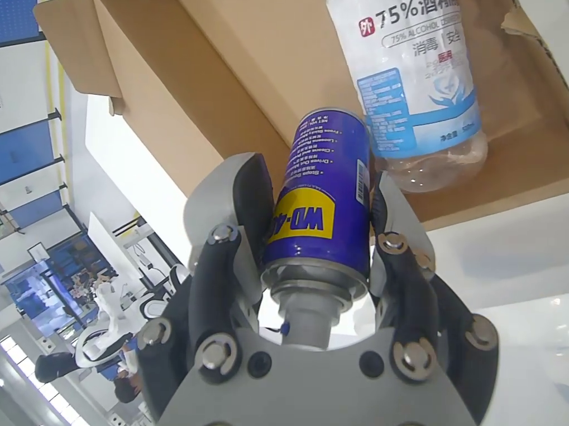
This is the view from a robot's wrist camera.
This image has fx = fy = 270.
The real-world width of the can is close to 3.9 cm.
